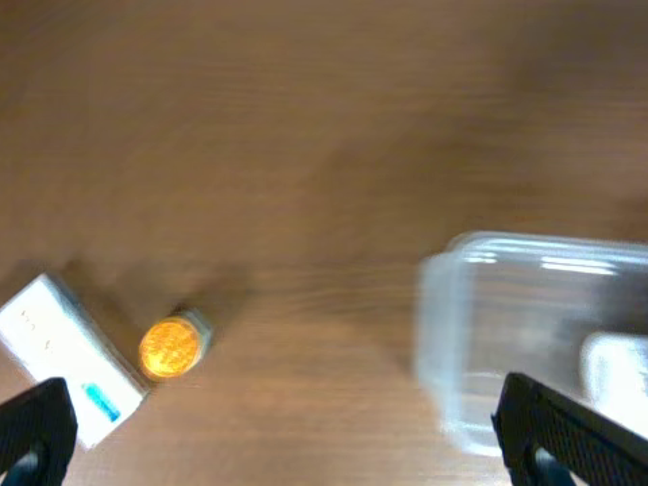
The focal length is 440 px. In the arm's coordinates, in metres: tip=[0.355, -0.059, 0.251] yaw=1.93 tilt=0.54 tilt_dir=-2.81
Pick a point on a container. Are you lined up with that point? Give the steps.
Container: at (521, 292)
Spot straight below the gripper: (281, 312)
Gap right in the picture ~ 0.199 m
Gap up in the picture ~ 0.017 m
Picture right, in the arm's axes = (cos(yaw), sin(yaw)) = (cos(1.93), sin(1.93)) = (-0.352, 0.936)
Picture up, in the arm's axes = (-sin(yaw), cos(yaw)) = (-0.936, -0.352)
Move = gap right * picture right + gap up * picture up = 0.199 * (-0.352, 0.936) + 0.017 * (-0.936, -0.352) = (-0.086, 0.180) m
New position = tip + move = (0.355, -0.059) + (-0.086, 0.180) = (0.269, 0.121) m
Length of the move = sqrt((-0.086)**2 + 0.180**2) = 0.199 m
Lined up (within 0.02 m)? 0.199 >= 0.02, so no
